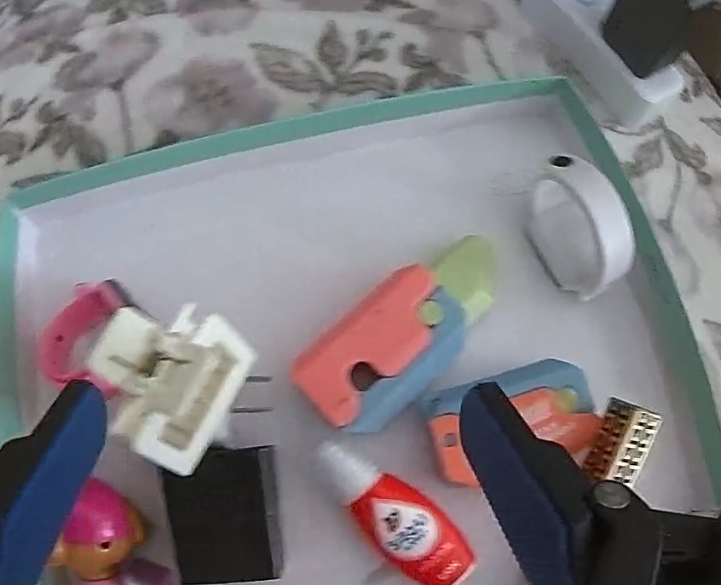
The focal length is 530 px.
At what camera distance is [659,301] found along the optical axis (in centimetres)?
22.2

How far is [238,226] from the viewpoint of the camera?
23.6 centimetres

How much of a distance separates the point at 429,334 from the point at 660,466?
0.451 feet

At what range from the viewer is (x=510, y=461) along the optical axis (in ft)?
0.295

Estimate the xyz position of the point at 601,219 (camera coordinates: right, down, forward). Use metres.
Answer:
(0.100, -0.028, 0.199)

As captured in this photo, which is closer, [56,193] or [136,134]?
[56,193]

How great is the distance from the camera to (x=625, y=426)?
17.8cm

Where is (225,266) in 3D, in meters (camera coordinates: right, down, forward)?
(-0.061, -0.012, 0.230)

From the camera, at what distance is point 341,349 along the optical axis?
0.654ft

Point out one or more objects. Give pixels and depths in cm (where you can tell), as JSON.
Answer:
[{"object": "red bottle", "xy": [404, 529], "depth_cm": 17.9}, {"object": "white power bank", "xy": [593, 35], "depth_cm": 26.5}, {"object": "doll", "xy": [123, 570], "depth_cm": 16.2}, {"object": "white band", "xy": [579, 238]}, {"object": "teal-rimmed white tray", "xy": [268, 132], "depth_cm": 22.6}, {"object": "black charger", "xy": [648, 17], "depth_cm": 22.2}]

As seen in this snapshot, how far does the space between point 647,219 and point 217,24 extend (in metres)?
0.262

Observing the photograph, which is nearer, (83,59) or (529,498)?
(529,498)

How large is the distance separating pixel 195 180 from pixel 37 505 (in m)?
0.192

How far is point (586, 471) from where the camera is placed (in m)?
0.187

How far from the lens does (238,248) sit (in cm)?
23.3

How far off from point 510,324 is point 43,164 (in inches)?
10.11

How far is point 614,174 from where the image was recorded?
0.768ft

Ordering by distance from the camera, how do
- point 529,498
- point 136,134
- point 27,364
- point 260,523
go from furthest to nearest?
point 136,134 → point 27,364 → point 260,523 → point 529,498
